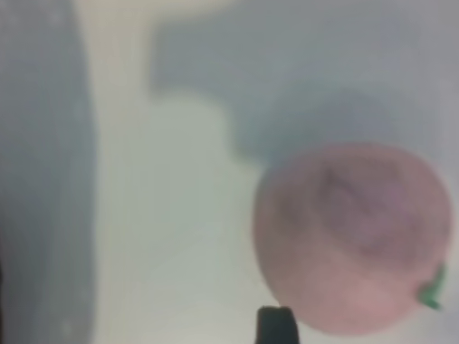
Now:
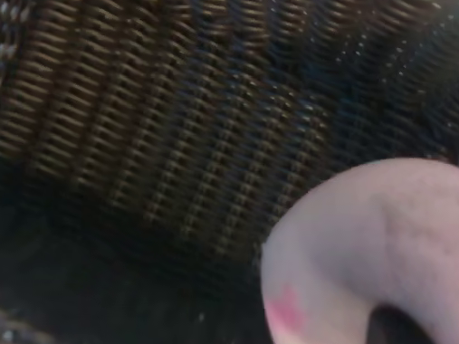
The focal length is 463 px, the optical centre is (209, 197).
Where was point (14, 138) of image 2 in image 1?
out of view
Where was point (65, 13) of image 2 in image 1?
out of view
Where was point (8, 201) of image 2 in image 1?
out of view
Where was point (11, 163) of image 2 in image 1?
out of view
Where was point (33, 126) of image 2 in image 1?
out of view
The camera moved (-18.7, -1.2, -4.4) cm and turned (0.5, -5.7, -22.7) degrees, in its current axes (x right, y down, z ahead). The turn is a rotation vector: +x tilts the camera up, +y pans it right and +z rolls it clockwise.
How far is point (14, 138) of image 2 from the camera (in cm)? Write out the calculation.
Match in image 1: out of view, so can't triangulate
Depth: about 30.2 cm
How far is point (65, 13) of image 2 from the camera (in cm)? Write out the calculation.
Match in image 1: out of view, so can't triangulate
Depth: about 28.8 cm
